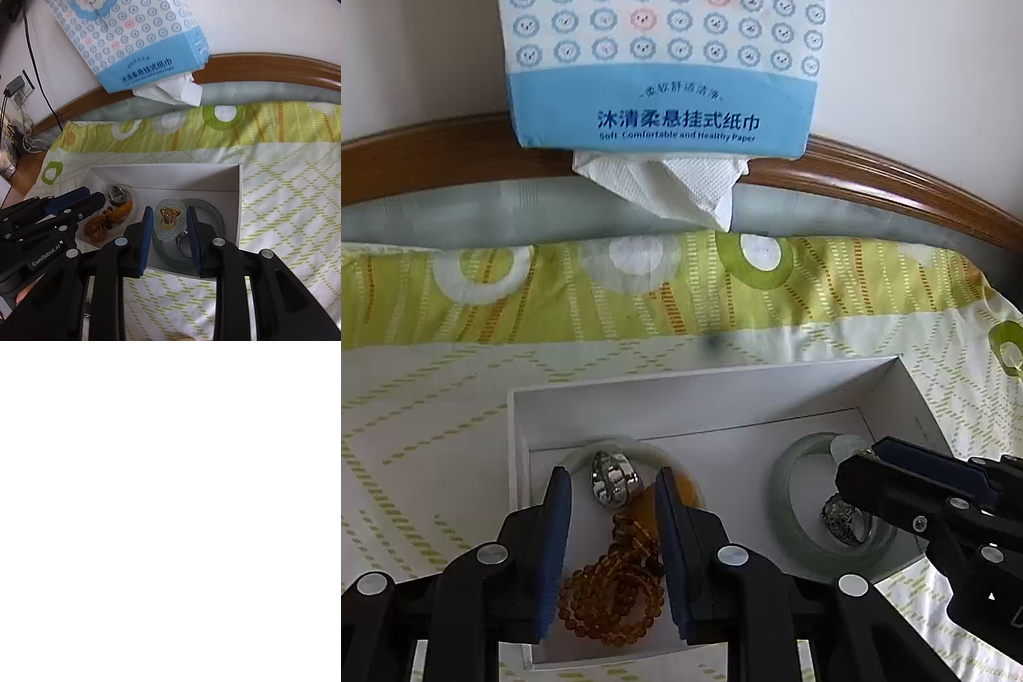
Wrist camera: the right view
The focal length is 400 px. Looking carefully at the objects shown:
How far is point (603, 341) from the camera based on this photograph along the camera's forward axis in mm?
216

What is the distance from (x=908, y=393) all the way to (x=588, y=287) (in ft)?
0.621

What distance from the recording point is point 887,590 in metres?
0.142

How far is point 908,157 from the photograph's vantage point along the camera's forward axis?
29.5 centimetres

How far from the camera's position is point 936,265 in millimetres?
326

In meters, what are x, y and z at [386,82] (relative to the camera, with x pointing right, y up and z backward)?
(-0.173, 0.173, -0.162)

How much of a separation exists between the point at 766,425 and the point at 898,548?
3.61 inches

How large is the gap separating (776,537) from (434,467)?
15.1 cm

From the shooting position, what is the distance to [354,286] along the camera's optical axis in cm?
19.4

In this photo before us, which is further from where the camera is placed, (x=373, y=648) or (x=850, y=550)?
(x=850, y=550)

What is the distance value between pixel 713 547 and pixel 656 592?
5.6 centimetres

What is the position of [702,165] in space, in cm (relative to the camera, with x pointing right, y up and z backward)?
(1.4, 9.6, -20.7)

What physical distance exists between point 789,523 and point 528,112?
0.210 meters

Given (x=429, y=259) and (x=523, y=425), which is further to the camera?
(x=429, y=259)

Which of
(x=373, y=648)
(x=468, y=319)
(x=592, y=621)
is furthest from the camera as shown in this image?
(x=468, y=319)

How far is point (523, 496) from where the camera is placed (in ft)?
0.411

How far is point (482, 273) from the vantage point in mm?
226

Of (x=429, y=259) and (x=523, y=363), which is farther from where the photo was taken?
(x=429, y=259)

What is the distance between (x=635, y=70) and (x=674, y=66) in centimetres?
1.7

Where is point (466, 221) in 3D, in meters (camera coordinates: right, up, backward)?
(-0.140, 0.084, -0.232)

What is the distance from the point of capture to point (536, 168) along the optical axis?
207mm

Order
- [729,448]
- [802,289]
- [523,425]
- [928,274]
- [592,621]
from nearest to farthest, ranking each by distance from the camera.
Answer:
1. [592,621]
2. [523,425]
3. [729,448]
4. [802,289]
5. [928,274]

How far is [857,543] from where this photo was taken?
153 millimetres
